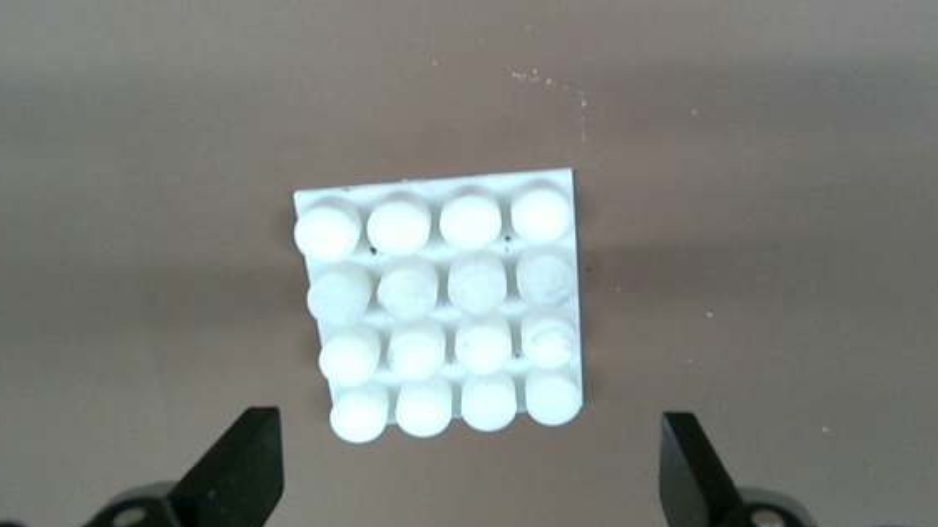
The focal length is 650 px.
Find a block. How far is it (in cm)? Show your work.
Location: (442, 281)
Endpoints: (313, 318), (578, 296)
Apparent size = √((578 - 313)² + (318 - 296)²) = 266 px
True size ≈ 12.1 cm
Distance = focal length · true size / apparent size = 650 · 12.1 / 266 = 29.6 cm
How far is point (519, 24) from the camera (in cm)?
27.9
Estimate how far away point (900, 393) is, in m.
0.346
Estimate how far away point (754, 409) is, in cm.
34.5
